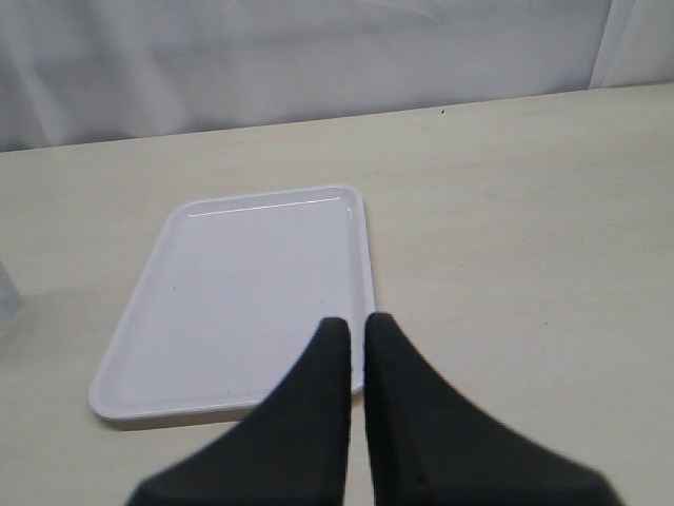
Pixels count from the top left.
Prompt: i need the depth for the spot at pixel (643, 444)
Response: 0.270m

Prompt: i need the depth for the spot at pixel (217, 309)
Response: 0.399m

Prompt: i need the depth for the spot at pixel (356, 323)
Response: 0.367m

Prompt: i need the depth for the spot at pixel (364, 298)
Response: 0.378m

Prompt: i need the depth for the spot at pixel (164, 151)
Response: 0.686m

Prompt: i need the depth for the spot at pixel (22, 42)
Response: 0.689m

